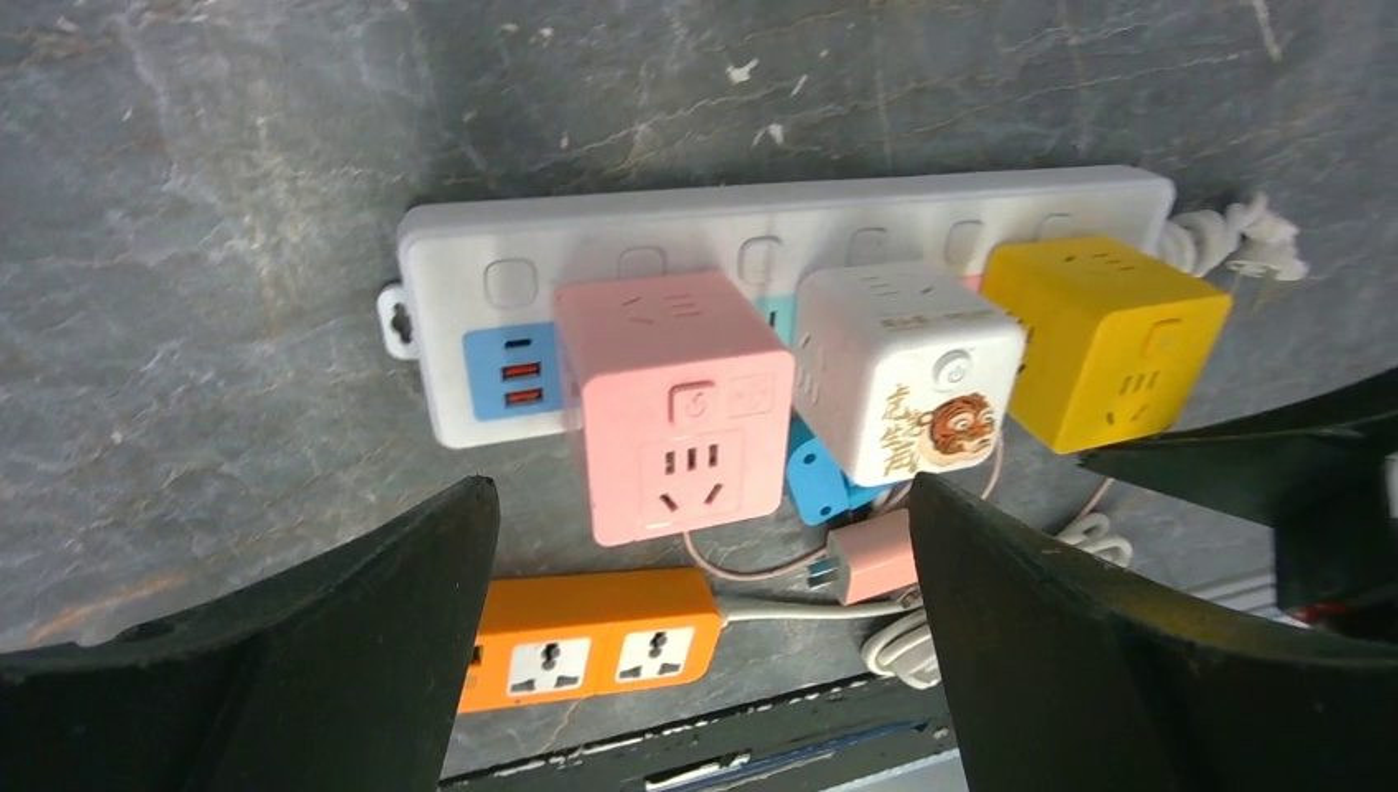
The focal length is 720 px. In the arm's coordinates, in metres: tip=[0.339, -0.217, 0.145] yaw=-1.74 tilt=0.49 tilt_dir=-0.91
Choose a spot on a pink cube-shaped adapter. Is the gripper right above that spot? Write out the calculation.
Pink cube-shaped adapter: at (676, 367)
Where the gripper would land: (643, 389)
Error right in the picture: about 0.009 m
Error up in the picture: about 0.005 m
Picture right, in the arm's axes = (cos(yaw), sin(yaw)) = (cos(-1.74), sin(-1.74)) = (-0.168, -0.986)
Picture up, in the arm's axes = (-sin(yaw), cos(yaw)) = (0.986, -0.168)
Move = error right * picture right + error up * picture up = 0.009 * (-0.168, -0.986) + 0.005 * (0.986, -0.168) = (0.003, -0.010) m
New position = tip + move = (0.339, -0.217) + (0.003, -0.010) = (0.342, -0.227) m
Distance to move = sqrt(0.003^2 + (-0.010)^2) = 0.010 m
Lined up (within 0.02 m)? 0.010 < 0.02, so yes
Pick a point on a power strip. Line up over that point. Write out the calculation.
Power strip: at (487, 254)
Where the gripper would land: (643, 389)
Error right in the picture: about -0.031 m
Error up in the picture: about 0.021 m
Picture right, in the arm's axes = (cos(yaw), sin(yaw)) = (cos(-1.74), sin(-1.74)) = (-0.168, -0.986)
Picture up, in the arm's axes = (-sin(yaw), cos(yaw)) = (0.986, -0.168)
Move = error right * picture right + error up * picture up = -0.031 * (-0.168, -0.986) + 0.021 * (0.986, -0.168) = (0.026, 0.027) m
New position = tip + move = (0.339, -0.217) + (0.026, 0.027) = (0.365, -0.190) m
Distance to move = sqrt(0.026^2 + 0.027^2) = 0.037 m
Lined up before the move (within 0.02 m)? 0.037 >= 0.02, so no
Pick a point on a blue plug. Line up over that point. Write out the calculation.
Blue plug: at (823, 490)
Where the gripper would land: (643, 389)
Error right in the picture: about 0.102 m
Error up in the picture: about -0.115 m
Picture right, in the arm's axes = (cos(yaw), sin(yaw)) = (cos(-1.74), sin(-1.74)) = (-0.168, -0.986)
Picture up, in the arm's axes = (-sin(yaw), cos(yaw)) = (0.986, -0.168)
Move = error right * picture right + error up * picture up = 0.102 * (-0.168, -0.986) + (-0.115) * (0.986, -0.168) = (-0.131, -0.081) m
New position = tip + move = (0.339, -0.217) + (-0.131, -0.081) = (0.208, -0.298) m
Distance to move = sqrt((-0.131)^2 + (-0.081)^2) = 0.154 m
Lined up before the move (within 0.02 m)? 0.154 >= 0.02, so no
